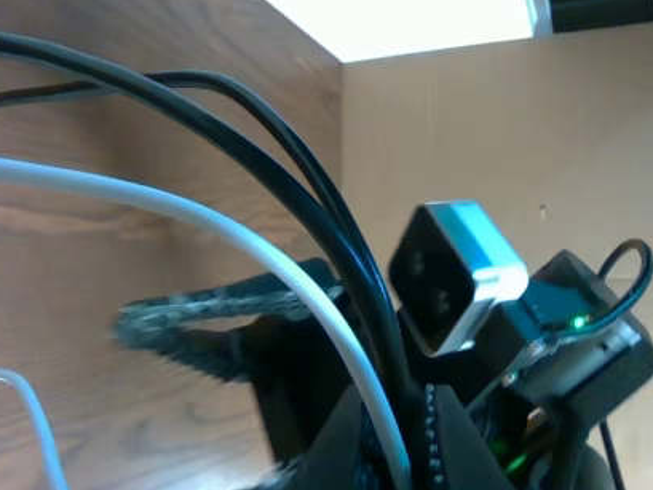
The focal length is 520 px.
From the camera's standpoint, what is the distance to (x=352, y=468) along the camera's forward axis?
6.6 centimetres

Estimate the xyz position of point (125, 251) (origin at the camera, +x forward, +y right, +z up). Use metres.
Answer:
(0.538, -0.192, -0.006)

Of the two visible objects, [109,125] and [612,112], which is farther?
[612,112]

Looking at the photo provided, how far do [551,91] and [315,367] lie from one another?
2.512 ft

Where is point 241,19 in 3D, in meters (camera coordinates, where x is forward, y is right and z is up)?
(0.705, -0.110, 0.300)

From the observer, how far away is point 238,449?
0.692 meters

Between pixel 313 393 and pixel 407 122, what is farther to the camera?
pixel 407 122

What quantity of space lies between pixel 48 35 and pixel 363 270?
0.479 meters

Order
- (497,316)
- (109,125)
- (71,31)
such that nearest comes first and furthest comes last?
(497,316) < (71,31) < (109,125)

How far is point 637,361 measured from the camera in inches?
8.72

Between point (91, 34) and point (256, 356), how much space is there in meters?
0.415

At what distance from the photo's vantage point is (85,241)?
0.499m

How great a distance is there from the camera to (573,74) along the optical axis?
2.614ft

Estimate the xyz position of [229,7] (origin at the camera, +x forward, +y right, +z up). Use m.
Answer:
(0.681, -0.122, 0.306)

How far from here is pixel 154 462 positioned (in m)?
0.568

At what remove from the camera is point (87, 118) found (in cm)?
50.0

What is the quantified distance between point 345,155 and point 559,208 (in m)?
0.399

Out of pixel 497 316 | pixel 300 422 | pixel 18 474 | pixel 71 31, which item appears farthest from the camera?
pixel 71 31

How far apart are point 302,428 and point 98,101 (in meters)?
0.415

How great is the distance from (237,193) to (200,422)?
0.280 meters

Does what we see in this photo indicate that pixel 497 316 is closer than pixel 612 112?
Yes

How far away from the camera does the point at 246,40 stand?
2.348 feet

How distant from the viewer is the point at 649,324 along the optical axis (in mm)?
741
